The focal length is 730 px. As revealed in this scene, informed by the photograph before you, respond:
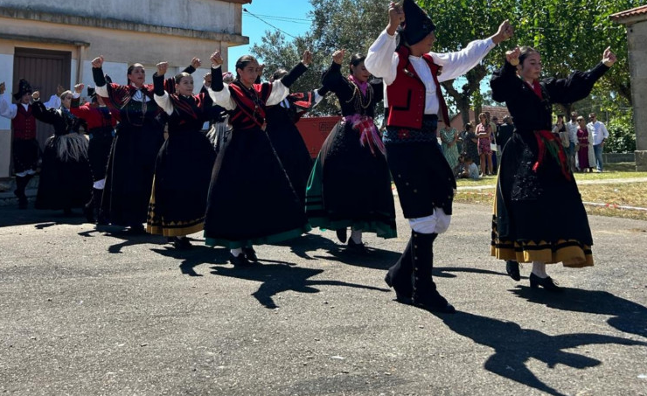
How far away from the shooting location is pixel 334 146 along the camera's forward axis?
7457mm

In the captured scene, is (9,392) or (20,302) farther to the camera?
(20,302)

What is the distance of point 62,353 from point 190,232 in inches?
152

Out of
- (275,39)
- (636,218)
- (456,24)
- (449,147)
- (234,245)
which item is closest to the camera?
(234,245)

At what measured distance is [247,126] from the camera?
679 centimetres

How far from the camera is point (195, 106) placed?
7746mm

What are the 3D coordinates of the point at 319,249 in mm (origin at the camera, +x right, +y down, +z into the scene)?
(-43, 559, 7876)

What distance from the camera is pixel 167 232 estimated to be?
7.80 metres

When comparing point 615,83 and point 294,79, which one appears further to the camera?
point 615,83

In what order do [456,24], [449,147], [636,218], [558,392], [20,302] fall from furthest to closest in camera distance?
1. [456,24]
2. [449,147]
3. [636,218]
4. [20,302]
5. [558,392]

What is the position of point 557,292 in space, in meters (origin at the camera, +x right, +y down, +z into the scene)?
(1.77, 0.71, 5.51)

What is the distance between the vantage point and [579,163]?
2459 cm

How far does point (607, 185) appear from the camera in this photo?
15.5 metres

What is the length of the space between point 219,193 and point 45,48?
38.7 feet

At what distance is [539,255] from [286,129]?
3884 mm

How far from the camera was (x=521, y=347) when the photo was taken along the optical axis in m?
4.06

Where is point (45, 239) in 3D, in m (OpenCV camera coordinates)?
(-3.22, 0.49, 8.42)

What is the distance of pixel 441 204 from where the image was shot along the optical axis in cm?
503

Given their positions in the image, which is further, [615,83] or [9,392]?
[615,83]

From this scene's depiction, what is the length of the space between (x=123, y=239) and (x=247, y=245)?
8.52 feet

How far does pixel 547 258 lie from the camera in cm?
528

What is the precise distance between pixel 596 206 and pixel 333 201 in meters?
5.67

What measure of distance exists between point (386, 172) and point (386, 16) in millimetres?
33313
